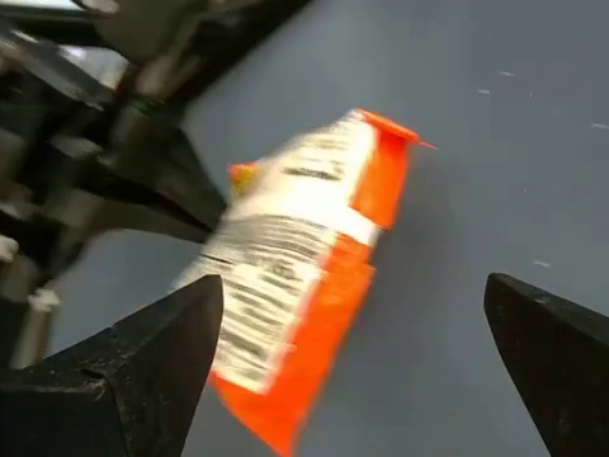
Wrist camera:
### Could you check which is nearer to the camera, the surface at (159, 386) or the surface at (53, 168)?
the surface at (159, 386)

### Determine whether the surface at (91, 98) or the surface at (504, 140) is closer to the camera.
the surface at (504, 140)

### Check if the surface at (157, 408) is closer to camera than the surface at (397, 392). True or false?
true

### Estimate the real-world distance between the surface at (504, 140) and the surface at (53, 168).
approx. 19.6 centimetres

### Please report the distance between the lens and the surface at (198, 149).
approx. 31.1 centimetres

